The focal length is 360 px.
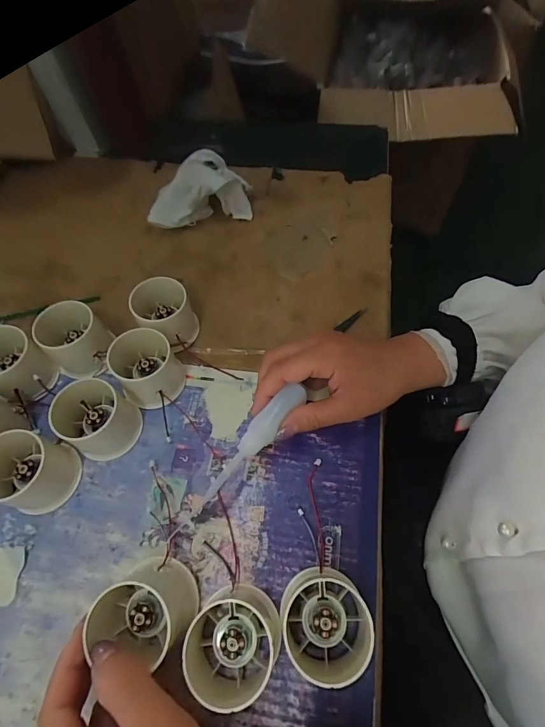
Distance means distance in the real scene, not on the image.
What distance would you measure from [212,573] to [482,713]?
0.222 meters

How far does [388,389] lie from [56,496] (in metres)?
0.273

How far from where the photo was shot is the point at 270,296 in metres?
0.378

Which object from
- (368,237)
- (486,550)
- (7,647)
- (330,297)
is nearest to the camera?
(486,550)

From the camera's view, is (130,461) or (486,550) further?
(130,461)

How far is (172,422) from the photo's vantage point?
1.046 feet

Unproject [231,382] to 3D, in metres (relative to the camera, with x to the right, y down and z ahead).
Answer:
(-0.038, 0.018, 0.333)

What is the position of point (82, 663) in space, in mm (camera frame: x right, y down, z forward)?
(-106, 167, 201)

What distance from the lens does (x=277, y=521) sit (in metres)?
0.278

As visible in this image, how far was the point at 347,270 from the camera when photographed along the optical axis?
0.393m

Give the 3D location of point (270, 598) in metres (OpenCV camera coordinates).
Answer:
(-0.001, 0.166, 0.254)

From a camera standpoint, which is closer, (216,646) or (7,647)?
(216,646)

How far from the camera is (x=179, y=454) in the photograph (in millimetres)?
305

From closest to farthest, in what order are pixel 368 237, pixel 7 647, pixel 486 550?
pixel 486 550 → pixel 7 647 → pixel 368 237

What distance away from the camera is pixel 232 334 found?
0.354 m

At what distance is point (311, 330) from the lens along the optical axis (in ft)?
1.175

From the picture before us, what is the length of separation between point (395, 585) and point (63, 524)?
27.6 cm

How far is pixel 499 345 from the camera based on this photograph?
0.978 feet

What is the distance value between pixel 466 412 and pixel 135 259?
1.229 feet

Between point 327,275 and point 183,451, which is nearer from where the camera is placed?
point 183,451

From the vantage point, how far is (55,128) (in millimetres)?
493

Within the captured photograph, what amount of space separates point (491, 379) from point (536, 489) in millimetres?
142

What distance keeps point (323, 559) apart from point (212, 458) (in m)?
0.115
